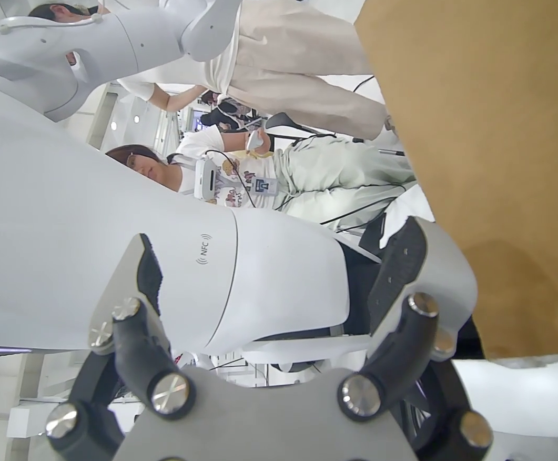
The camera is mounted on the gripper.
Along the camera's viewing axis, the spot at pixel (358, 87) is 1.60 metres out.
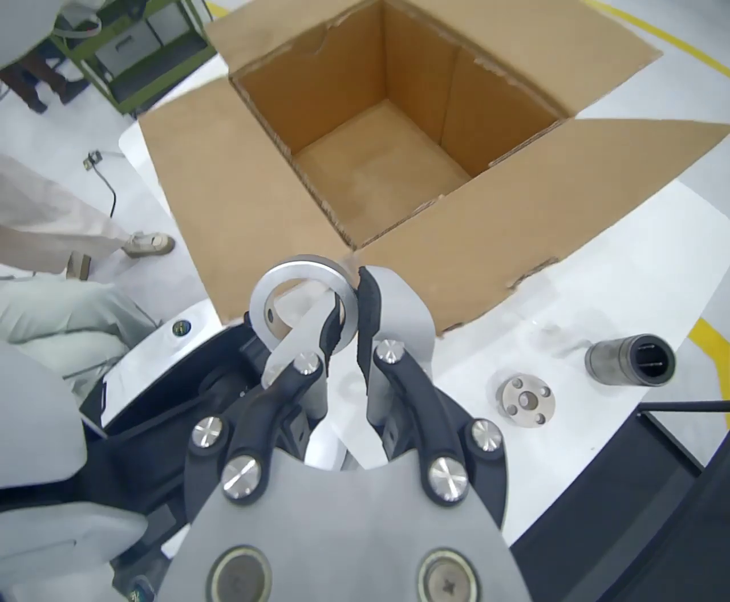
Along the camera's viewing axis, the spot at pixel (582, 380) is 0.30 metres out.
